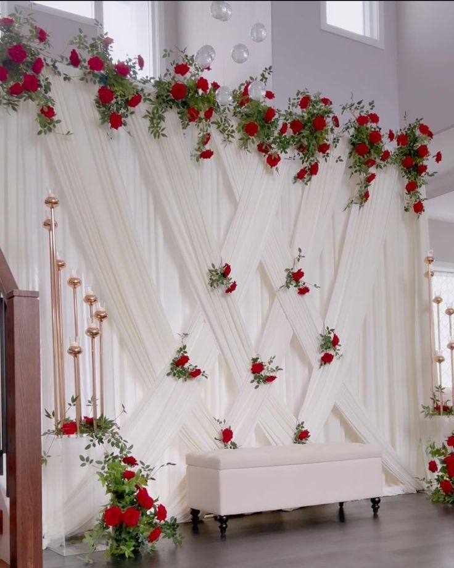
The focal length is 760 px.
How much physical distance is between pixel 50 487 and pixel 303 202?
266 cm

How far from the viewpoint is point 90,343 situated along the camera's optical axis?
4523 millimetres

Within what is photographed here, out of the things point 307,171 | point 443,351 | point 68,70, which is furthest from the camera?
point 443,351

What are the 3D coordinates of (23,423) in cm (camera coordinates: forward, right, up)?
(305, -82, -56)

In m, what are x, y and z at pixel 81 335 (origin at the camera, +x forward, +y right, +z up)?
(4.49, -0.87, -0.31)

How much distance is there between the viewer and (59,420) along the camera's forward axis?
4.23m

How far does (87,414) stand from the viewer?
4.44 m

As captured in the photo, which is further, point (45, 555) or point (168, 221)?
point (168, 221)

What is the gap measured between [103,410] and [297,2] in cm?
397

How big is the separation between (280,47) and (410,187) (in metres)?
1.58

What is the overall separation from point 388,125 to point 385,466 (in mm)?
2865

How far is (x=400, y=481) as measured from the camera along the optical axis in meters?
5.68

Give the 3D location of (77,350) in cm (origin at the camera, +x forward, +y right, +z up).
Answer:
(404, -80, -36)

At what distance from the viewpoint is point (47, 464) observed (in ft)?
12.9

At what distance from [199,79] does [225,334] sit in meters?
1.66

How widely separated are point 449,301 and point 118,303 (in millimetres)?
4546

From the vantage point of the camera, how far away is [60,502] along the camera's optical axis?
3977 millimetres

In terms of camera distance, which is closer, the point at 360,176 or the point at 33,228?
the point at 33,228

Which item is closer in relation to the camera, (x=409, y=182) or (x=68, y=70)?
(x=68, y=70)

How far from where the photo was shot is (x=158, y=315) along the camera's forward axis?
4.67 meters

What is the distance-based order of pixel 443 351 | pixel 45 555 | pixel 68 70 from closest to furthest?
pixel 45 555
pixel 68 70
pixel 443 351

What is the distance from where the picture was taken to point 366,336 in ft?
18.9

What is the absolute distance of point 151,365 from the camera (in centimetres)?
464
